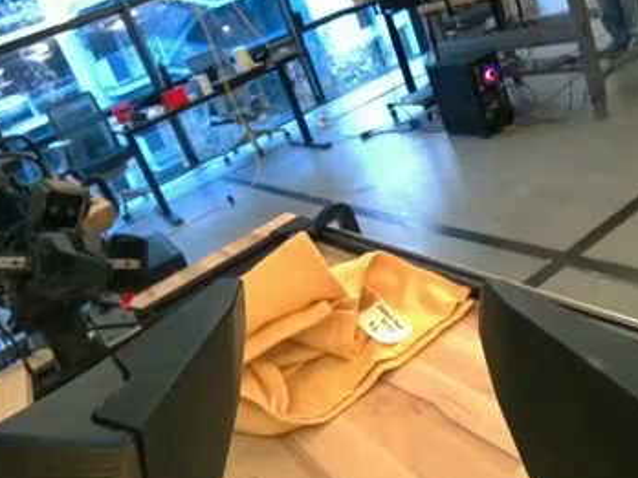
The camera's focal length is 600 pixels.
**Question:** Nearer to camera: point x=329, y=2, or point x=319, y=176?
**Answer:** Between point x=329, y=2 and point x=319, y=176, the one closer to the camera is point x=319, y=176.

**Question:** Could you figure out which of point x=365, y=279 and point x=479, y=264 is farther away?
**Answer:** From the camera's viewpoint, the farther of point x=365, y=279 and point x=479, y=264 is point x=479, y=264.

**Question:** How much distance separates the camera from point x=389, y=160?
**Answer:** The depth at point x=389, y=160 is 12.9 ft.

